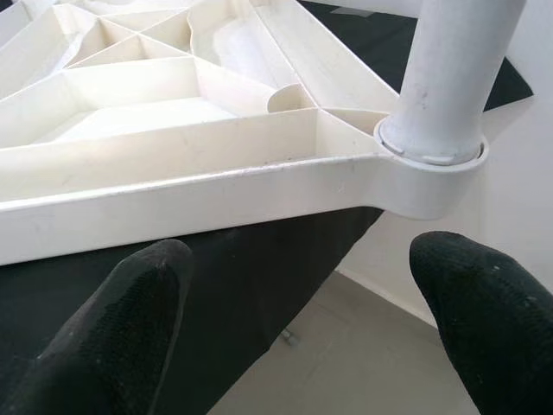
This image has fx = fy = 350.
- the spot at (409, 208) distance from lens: 185 millimetres.
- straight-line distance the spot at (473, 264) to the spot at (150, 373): 73 millimetres.
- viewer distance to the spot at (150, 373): 72 millimetres.
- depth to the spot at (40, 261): 178 millimetres.
